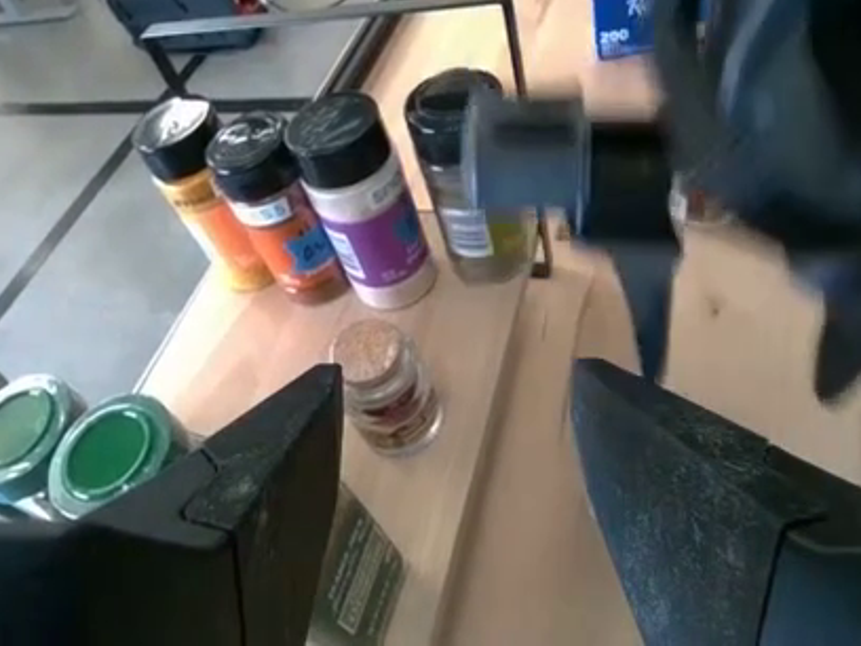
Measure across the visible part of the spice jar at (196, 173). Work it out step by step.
Real span ≈ 11.4 cm
Endpoints: (162, 105), (255, 290)
Apparent span = √((255 − 162)² + (290 − 105)²) = 207 px
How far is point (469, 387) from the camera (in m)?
0.322
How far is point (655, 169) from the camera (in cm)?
17.3
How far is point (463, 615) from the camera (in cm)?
30.0
